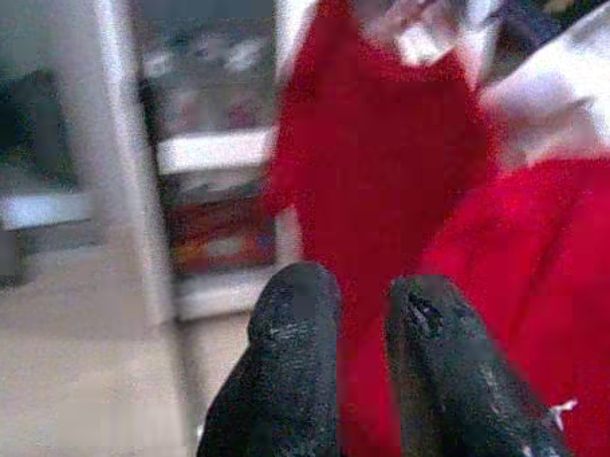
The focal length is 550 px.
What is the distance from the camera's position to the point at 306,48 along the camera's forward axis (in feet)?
1.884

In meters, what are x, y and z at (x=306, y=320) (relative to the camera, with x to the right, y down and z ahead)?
(0.000, 0.013, 0.075)

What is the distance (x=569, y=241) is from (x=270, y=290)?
0.242 metres

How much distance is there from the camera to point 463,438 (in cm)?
5.9

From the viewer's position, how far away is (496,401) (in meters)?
0.060

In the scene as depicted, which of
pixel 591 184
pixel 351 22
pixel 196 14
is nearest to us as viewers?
pixel 591 184

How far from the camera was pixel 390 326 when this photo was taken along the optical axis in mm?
85

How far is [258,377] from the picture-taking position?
0.066m

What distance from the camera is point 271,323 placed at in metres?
0.074

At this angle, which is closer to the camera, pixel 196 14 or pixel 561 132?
pixel 561 132

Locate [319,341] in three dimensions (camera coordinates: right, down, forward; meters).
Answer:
(0.002, 0.015, 0.072)

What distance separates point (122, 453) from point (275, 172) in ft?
2.087

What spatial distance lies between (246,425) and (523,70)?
39.7 cm

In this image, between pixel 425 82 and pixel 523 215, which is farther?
pixel 425 82

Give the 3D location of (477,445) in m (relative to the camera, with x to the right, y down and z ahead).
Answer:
(0.019, 0.024, 0.058)

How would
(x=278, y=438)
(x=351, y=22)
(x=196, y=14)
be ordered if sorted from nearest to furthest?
1. (x=278, y=438)
2. (x=351, y=22)
3. (x=196, y=14)

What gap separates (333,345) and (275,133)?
0.583 m

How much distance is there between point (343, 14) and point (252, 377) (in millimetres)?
496

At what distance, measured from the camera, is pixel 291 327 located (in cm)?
7.3

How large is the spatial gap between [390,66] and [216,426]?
0.432 m

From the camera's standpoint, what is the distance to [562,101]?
1.214 feet

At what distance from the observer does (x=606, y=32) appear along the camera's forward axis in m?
0.459

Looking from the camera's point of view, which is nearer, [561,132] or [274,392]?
[274,392]
